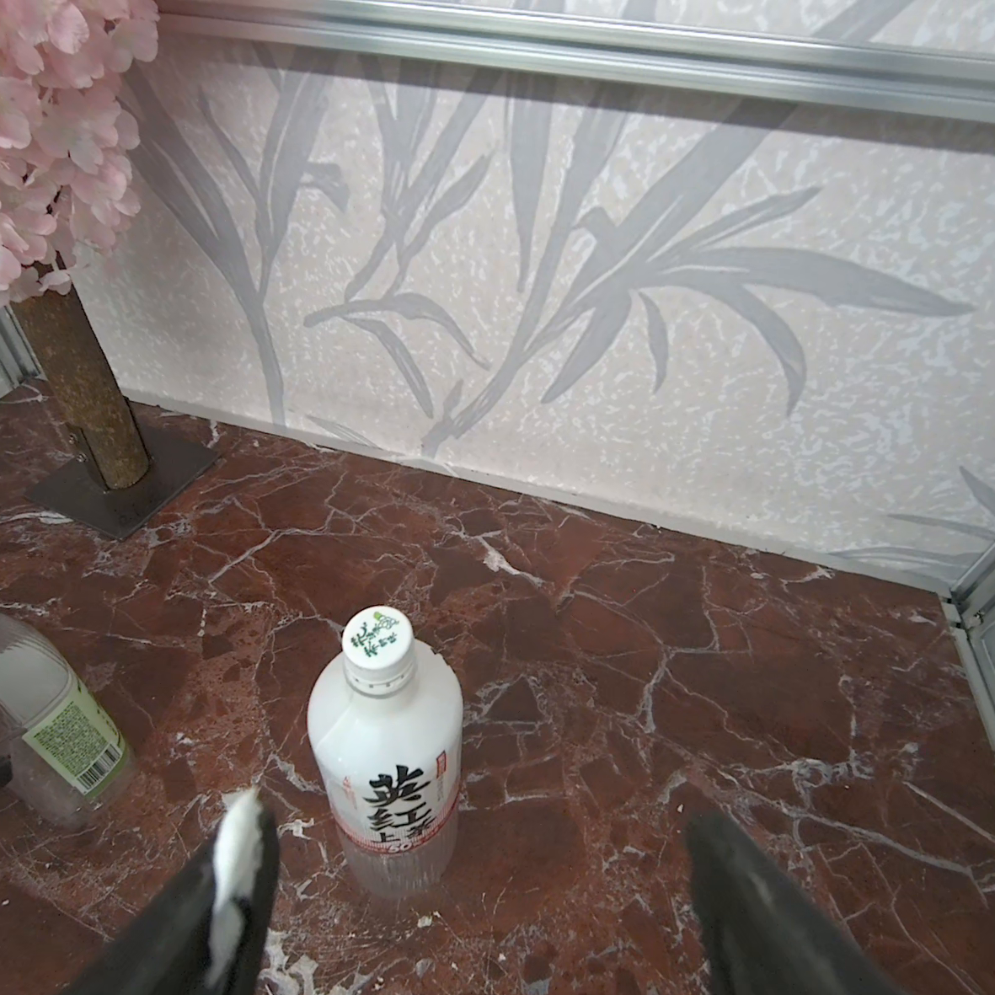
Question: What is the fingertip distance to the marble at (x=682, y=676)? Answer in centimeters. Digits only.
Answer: 44.8

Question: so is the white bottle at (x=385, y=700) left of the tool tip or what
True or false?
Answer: True.

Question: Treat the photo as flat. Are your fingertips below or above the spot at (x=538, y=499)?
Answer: Below.

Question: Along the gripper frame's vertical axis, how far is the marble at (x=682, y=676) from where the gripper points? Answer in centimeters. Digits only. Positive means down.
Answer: 25.5

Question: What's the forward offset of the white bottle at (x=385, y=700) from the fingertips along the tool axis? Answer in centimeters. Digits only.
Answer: 12.4

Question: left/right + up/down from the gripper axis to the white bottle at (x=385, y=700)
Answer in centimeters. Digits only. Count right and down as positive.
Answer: (-4.1, 9.2)

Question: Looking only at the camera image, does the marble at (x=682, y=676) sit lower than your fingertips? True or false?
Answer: False.

